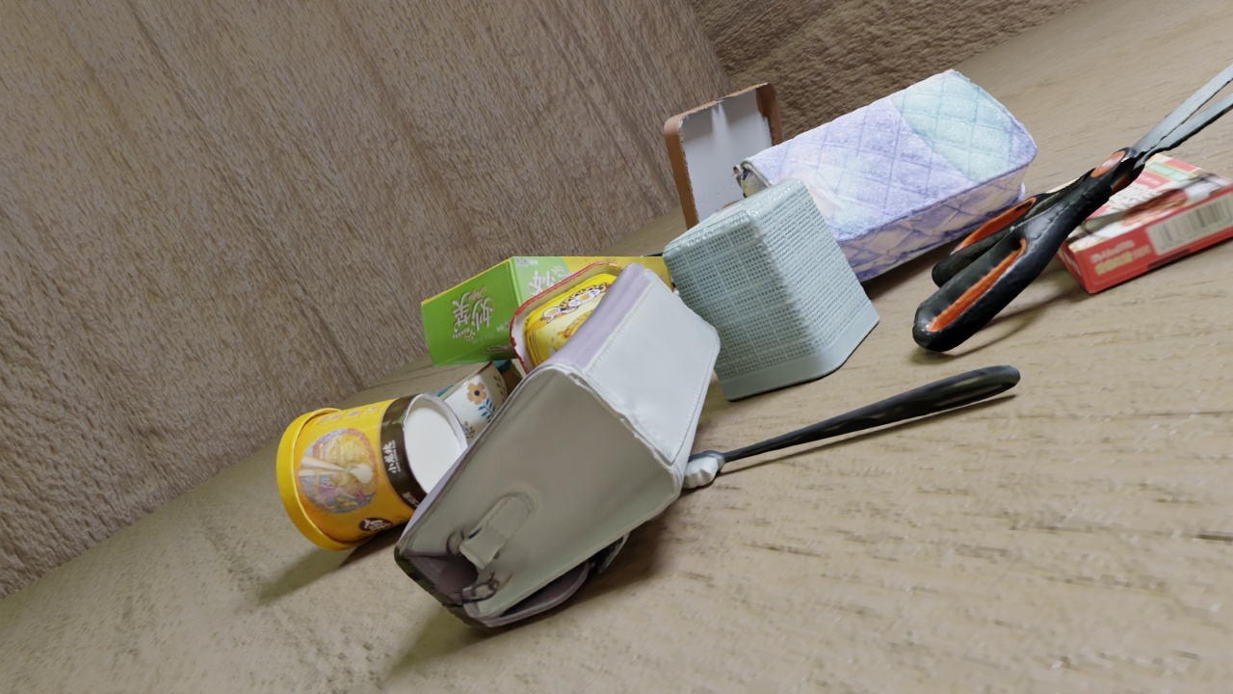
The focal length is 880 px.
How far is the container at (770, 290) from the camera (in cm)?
57.8
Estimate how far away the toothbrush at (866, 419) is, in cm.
42.6
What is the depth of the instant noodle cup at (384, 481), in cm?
72.2
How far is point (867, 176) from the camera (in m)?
0.64
